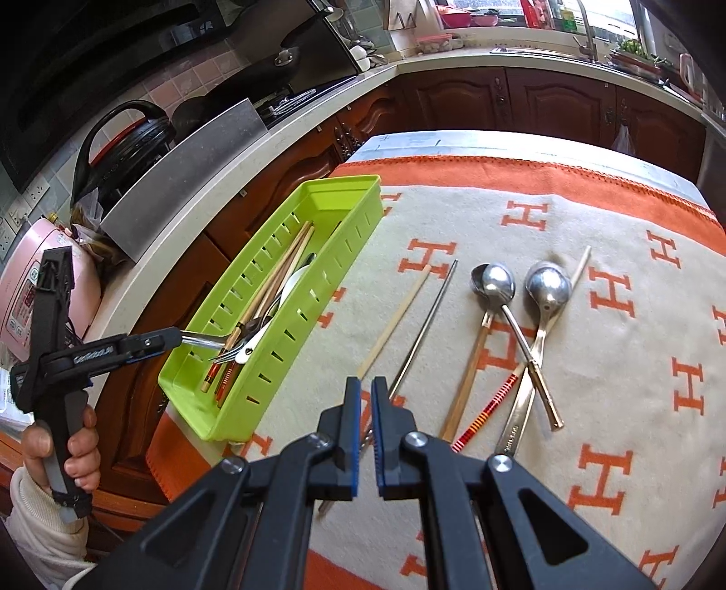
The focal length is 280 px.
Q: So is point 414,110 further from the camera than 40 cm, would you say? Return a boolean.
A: True
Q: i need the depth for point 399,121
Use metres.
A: 0.738 m.
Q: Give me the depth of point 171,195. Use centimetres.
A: 32.4 cm.
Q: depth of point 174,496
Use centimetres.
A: 18.2 cm.
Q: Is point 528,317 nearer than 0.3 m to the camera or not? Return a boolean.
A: True
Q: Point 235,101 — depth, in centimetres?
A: 53.2 cm.
